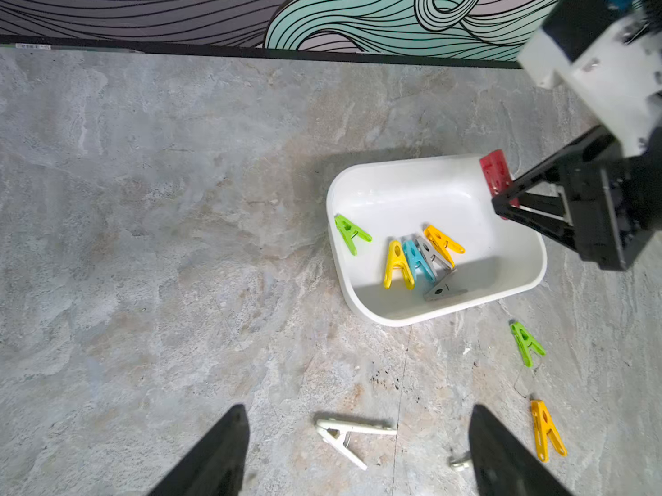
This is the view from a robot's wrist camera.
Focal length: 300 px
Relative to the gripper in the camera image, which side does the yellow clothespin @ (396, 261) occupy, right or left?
Right
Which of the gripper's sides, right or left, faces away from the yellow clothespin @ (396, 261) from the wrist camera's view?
Left
